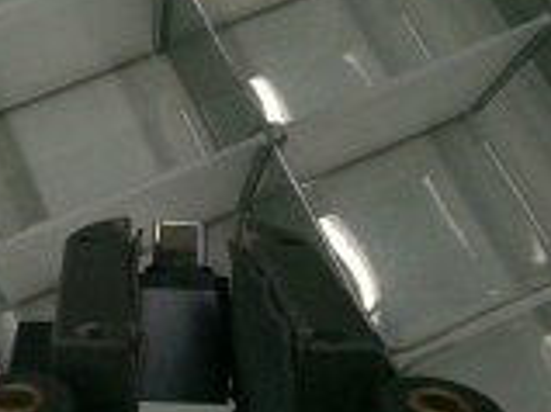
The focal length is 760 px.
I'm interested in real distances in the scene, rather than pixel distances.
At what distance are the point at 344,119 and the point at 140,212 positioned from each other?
4.6cm

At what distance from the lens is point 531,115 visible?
0.21 m

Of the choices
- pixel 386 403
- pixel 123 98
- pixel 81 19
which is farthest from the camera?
pixel 123 98

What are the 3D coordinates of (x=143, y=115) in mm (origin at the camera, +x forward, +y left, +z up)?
(191, 34, 23)

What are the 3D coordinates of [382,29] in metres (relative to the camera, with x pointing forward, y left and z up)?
(0.210, -0.027, 0.046)

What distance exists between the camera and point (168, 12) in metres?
0.18

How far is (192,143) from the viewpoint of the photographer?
19.0cm

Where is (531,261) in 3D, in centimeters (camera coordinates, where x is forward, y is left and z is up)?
(19.4, -5.8, -1.3)

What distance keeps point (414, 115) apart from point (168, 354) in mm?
108

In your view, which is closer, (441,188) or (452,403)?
(452,403)

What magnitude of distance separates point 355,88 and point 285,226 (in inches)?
2.21

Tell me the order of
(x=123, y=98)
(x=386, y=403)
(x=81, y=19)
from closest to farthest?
(x=386, y=403) < (x=81, y=19) < (x=123, y=98)

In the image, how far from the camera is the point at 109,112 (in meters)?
0.19

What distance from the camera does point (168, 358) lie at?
0.09 metres

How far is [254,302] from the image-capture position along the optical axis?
85 mm

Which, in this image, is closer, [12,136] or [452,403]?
[452,403]

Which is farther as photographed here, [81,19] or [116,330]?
[81,19]

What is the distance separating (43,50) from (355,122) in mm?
72

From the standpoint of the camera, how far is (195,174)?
0.15m

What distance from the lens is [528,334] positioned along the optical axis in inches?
7.44

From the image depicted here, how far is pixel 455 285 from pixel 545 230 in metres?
0.03

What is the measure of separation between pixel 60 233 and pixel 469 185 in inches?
4.15

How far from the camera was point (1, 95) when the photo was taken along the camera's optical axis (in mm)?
176
